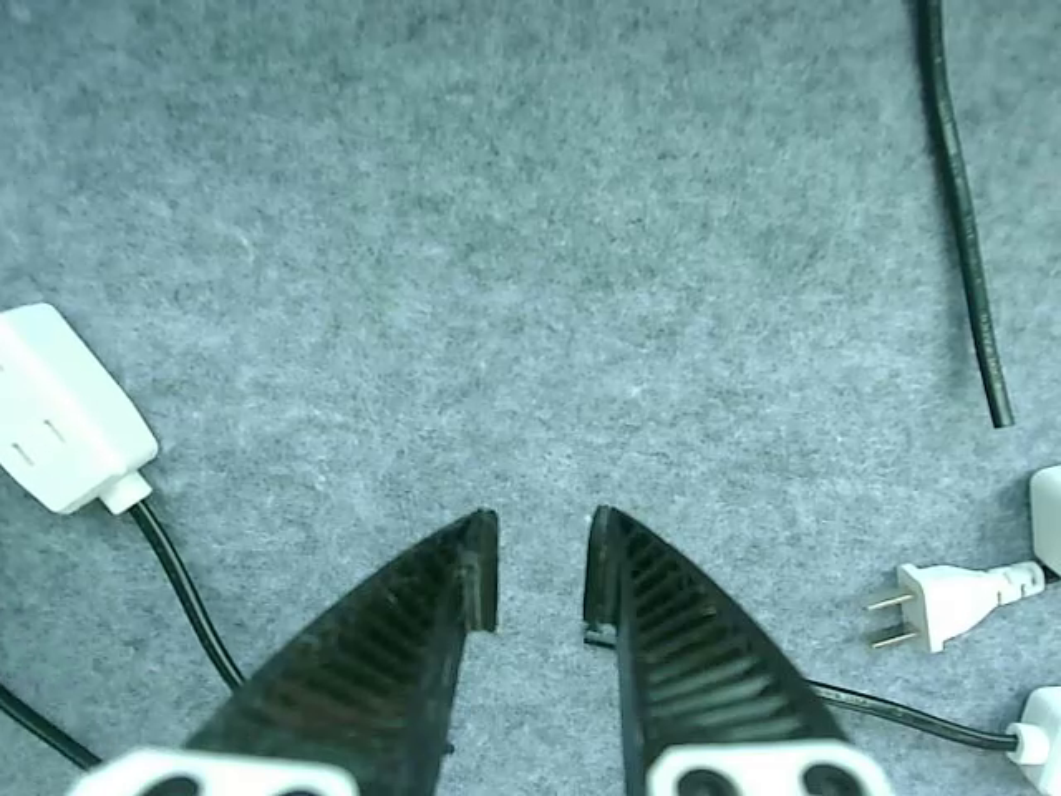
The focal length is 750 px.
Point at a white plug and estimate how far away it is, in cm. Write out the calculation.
Location: (75, 438)
Opposite edges: (79, 339), (79, 508)
Size in the image = 508 − 339 = 169 px
Actual size ≈ 4.4 cm
Distance from the camera = focal length × actual size ÷ size in the image = 750 × 4.4 ÷ 169 = 19.5 cm
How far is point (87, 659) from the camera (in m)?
0.22
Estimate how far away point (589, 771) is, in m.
0.23
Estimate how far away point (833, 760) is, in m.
0.08
